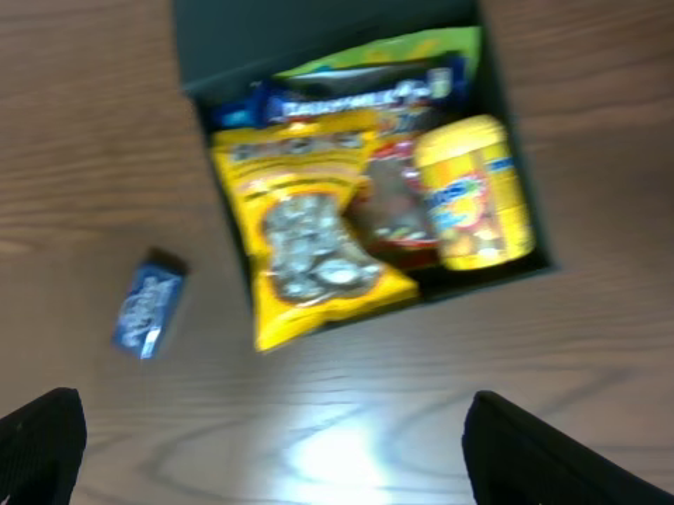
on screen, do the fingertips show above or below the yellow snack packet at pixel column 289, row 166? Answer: In the 2D image, the fingertips are below the yellow snack packet at pixel column 289, row 166.
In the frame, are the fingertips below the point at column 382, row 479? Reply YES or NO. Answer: NO.
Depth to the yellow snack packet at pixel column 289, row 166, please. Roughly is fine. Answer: It's roughly 30 centimetres from the lens.
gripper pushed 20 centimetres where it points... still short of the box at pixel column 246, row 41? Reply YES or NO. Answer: YES.
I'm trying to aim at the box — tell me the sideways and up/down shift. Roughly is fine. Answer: Needs 2 centimetres to the left and 7 centimetres up to point at the box.
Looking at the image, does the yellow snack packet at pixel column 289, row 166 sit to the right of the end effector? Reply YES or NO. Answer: YES.
